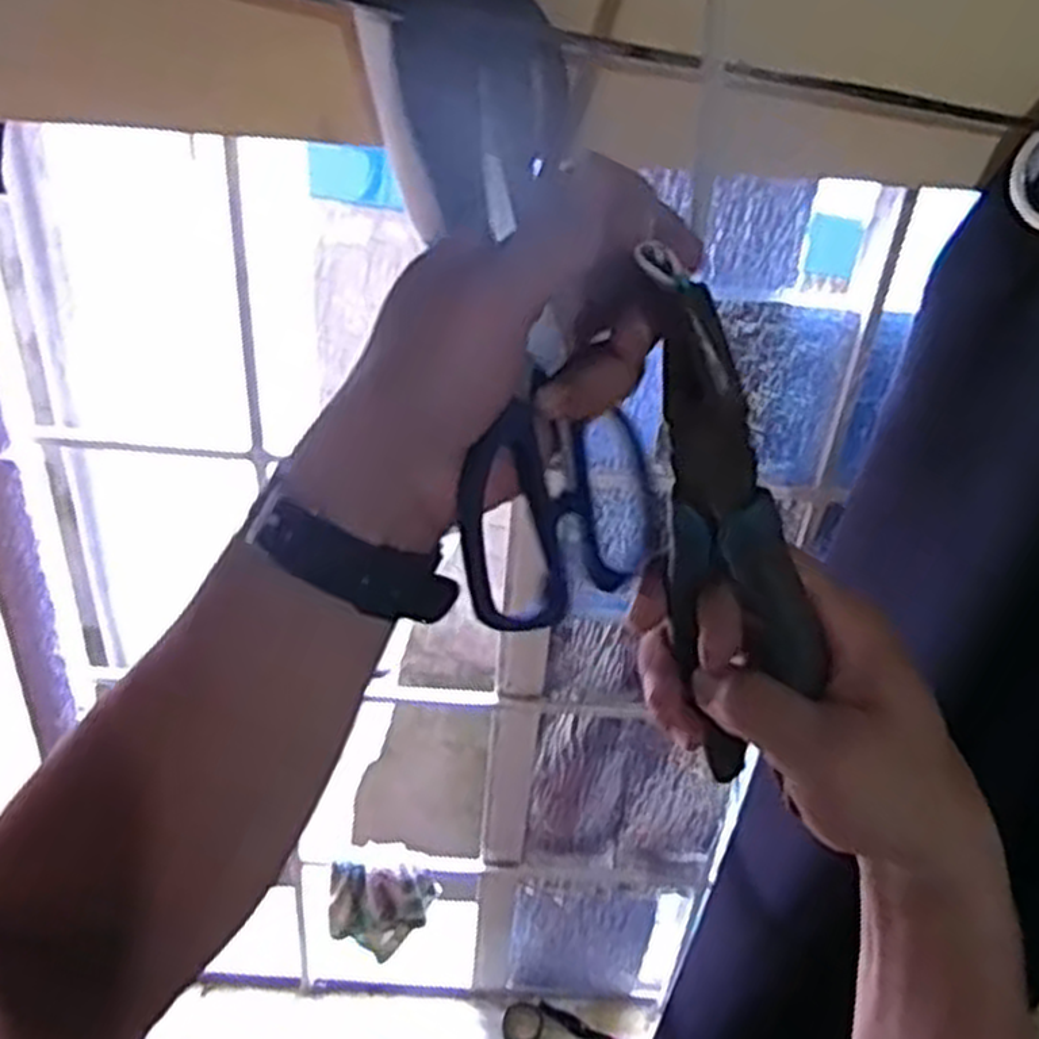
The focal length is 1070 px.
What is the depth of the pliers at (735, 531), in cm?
36.3
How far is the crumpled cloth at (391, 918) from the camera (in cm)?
105.2
